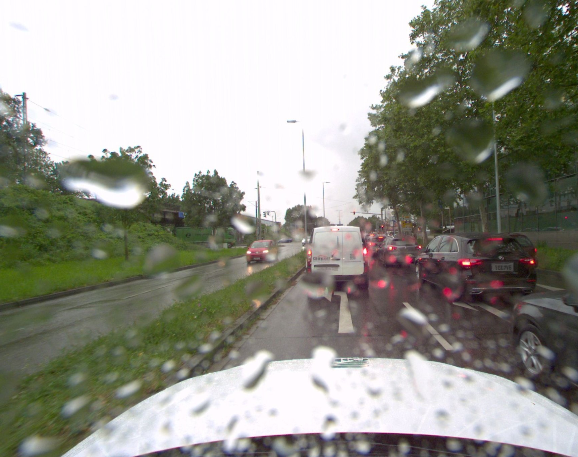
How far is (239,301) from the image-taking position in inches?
262

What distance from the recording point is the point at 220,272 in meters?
16.8

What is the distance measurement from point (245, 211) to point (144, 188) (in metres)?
15.8

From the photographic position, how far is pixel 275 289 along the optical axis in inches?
336

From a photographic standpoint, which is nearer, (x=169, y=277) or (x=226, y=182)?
(x=169, y=277)

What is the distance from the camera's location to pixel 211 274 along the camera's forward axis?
1624cm

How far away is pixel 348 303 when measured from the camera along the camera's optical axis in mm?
8573

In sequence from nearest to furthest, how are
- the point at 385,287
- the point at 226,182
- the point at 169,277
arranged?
the point at 385,287
the point at 169,277
the point at 226,182

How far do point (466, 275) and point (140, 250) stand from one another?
2730 centimetres

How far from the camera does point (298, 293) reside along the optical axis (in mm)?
8737

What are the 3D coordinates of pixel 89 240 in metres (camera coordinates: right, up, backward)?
(-14.73, -0.92, -27.22)

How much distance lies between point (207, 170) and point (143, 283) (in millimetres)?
21603

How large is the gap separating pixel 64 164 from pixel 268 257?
7617cm

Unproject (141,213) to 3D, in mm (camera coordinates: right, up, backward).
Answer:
(-10218, 1038, -25171)

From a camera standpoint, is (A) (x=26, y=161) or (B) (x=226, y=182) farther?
(B) (x=226, y=182)

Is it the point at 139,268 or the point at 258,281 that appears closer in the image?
the point at 258,281

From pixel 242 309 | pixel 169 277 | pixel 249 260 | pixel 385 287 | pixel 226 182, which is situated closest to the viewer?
pixel 242 309

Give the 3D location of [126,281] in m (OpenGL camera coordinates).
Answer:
(-7.04, -2.38, -15.78)

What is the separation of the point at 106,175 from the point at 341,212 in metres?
17.8

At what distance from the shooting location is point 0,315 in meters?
10.7

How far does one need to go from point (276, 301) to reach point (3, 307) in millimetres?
8264

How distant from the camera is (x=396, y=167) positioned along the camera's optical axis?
19834 mm

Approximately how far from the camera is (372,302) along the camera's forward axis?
823 cm
